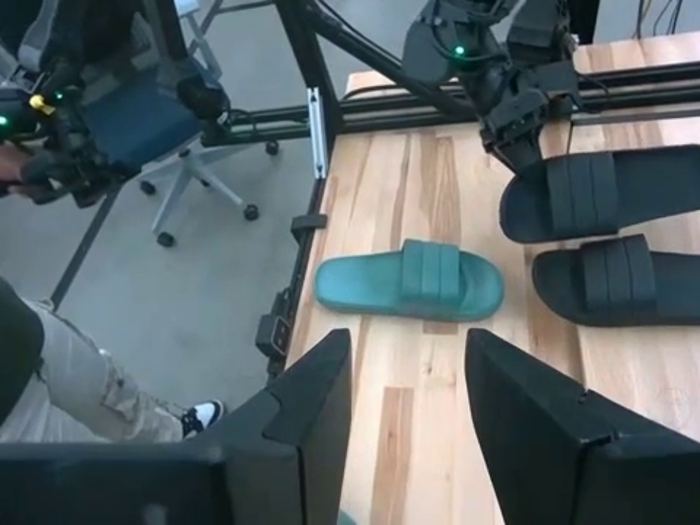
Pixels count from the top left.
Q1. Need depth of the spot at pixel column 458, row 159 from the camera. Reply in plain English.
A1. Along the camera's viewing axis, the spot at pixel column 458, row 159 is 0.787m out.

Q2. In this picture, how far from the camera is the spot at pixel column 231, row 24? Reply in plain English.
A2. As far as I can tell, the spot at pixel column 231, row 24 is 3.088m from the camera.

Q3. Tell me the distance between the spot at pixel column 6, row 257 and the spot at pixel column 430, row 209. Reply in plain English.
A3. Straight-line distance, the spot at pixel column 6, row 257 to the spot at pixel column 430, row 209: 2.409m.

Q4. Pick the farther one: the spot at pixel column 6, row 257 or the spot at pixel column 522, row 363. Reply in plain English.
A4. Ranking the spot at pixel column 6, row 257 and the spot at pixel column 522, row 363 by depth, the farther comes out as the spot at pixel column 6, row 257.

